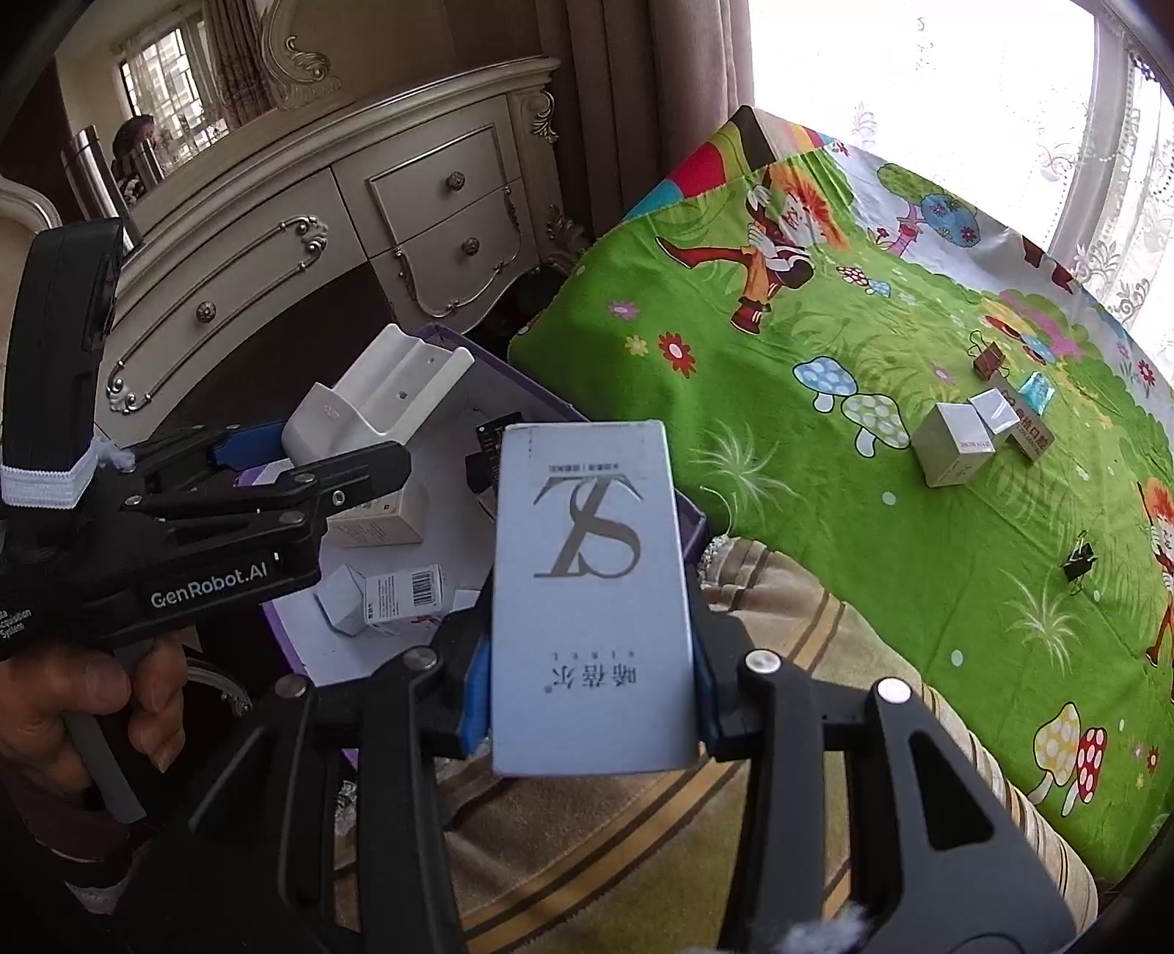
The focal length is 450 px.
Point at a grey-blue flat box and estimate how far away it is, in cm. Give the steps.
Location: (591, 587)
Opposite edges: (493, 603), (686, 594)
Apparent size = √((686 - 493)² + (603 - 594)²) = 193 px
Real size ≈ 4.0 cm
Distance = focal length · real size / apparent size = 450 · 4.0 / 193 = 9.3 cm
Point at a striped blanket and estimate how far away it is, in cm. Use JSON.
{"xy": [810, 624], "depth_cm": 15.9}
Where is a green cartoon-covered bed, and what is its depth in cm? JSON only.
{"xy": [771, 410], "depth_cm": 28.7}
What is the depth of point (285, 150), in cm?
32.7
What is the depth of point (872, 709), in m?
0.061
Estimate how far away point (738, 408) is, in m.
0.293
